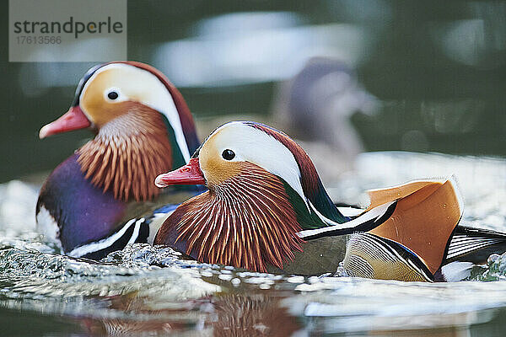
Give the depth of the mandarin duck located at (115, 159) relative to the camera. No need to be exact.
~643mm.
